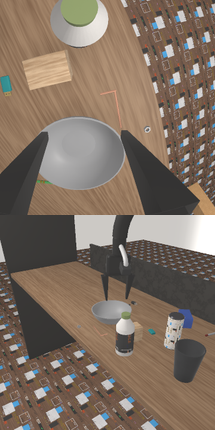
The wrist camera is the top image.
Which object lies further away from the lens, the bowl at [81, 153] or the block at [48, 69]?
Of the pair the bowl at [81, 153] and the block at [48, 69], the one farther out is the bowl.
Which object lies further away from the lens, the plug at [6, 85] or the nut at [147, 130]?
Of the pair the plug at [6, 85] and the nut at [147, 130], the one farther out is the nut.
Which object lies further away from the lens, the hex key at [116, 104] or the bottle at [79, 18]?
Of the pair the hex key at [116, 104] and the bottle at [79, 18], the one farther out is the hex key.
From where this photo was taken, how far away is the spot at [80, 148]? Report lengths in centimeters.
From the lens, the spot at [80, 148] is about 32.6 cm away.
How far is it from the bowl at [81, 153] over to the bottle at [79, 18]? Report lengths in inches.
Taking depth into account, the bowl at [81, 153] and the bottle at [79, 18] are 11.2 in apart.
